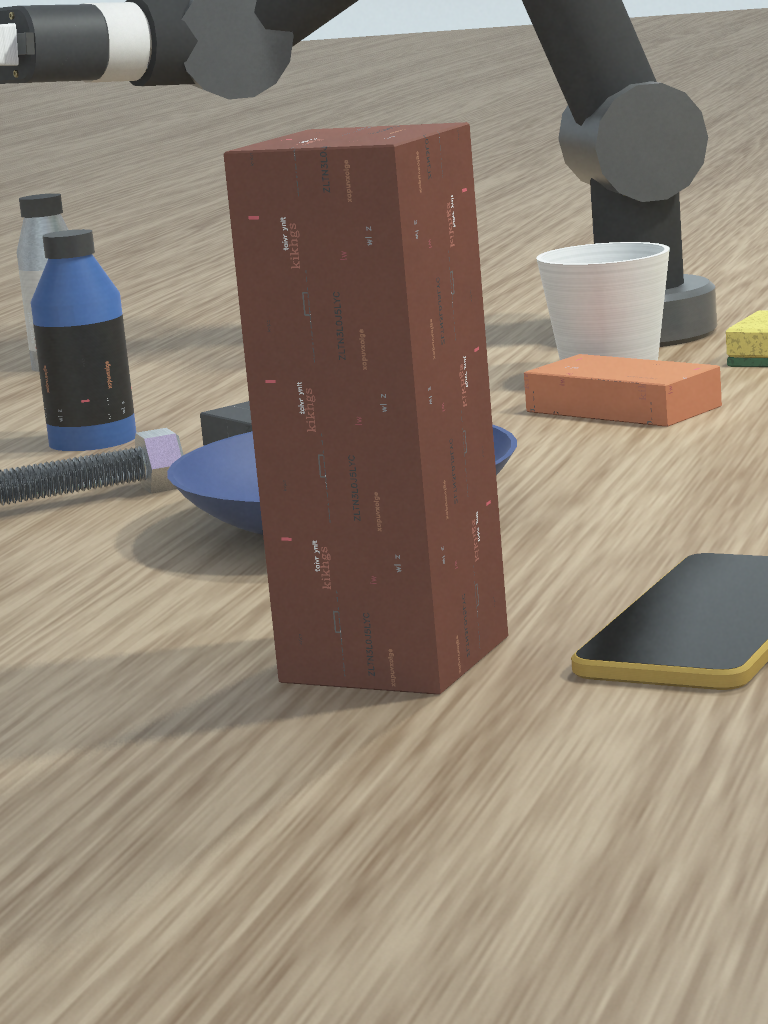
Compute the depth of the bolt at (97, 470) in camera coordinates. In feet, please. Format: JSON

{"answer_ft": 4.0}

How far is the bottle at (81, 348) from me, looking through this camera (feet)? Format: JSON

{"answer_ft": 4.3}

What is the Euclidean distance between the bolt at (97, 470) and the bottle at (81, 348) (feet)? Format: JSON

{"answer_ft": 0.5}

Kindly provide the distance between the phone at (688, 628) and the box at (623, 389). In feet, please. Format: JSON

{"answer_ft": 1.3}

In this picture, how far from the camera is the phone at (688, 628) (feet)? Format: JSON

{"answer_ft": 2.9}

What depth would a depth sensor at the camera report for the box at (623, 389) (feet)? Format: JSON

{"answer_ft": 4.2}

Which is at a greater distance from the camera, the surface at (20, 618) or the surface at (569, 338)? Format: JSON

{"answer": "surface at (569, 338)"}

